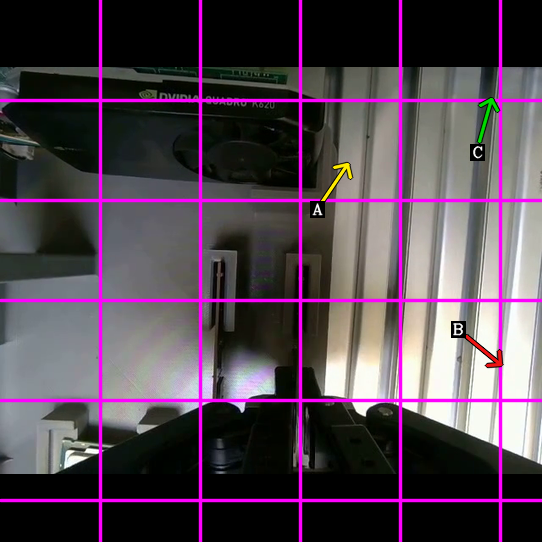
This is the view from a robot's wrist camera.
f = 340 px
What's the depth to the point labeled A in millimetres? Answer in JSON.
{"value_mm": 166}

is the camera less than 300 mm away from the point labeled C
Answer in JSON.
{"value": true}

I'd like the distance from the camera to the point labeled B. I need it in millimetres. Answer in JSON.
{"value_mm": 174}

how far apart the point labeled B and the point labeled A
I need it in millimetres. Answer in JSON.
{"value_mm": 131}

